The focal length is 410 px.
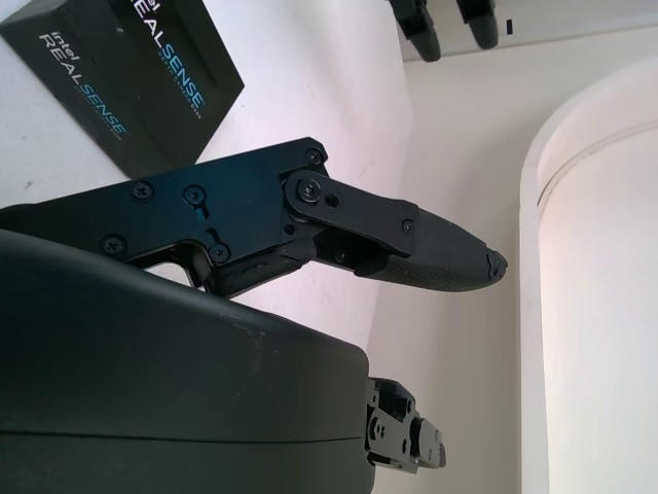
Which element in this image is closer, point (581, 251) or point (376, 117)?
point (376, 117)

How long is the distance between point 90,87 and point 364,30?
56.1 cm

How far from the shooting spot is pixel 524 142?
1074 mm

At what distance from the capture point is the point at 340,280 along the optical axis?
62.6cm

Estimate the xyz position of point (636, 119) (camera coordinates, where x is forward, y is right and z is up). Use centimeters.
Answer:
(95.1, 71.2, 30.4)

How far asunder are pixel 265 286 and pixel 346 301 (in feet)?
0.860

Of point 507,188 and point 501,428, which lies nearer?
point 501,428

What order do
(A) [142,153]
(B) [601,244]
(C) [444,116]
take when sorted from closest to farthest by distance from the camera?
(A) [142,153] < (B) [601,244] < (C) [444,116]

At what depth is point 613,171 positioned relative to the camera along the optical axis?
37.72 inches

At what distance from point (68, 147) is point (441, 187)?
985mm

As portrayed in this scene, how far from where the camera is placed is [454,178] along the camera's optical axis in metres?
1.095

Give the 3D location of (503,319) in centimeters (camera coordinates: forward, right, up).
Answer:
(89.1, 36.7, -15.8)

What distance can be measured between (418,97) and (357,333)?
2.843 feet

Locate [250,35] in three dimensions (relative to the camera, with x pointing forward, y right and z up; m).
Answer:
(0.356, -0.077, 0.188)

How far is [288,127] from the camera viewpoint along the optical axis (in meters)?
0.433

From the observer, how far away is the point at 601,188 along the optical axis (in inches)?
37.47

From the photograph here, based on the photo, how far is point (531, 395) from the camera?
2.175ft

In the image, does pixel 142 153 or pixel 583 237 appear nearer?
pixel 142 153

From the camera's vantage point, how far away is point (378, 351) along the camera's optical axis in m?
0.913

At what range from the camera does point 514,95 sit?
1156mm

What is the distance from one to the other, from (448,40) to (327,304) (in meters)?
1.175

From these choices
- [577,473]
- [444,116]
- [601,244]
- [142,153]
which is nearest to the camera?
[142,153]

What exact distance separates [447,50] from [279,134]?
1.150 meters
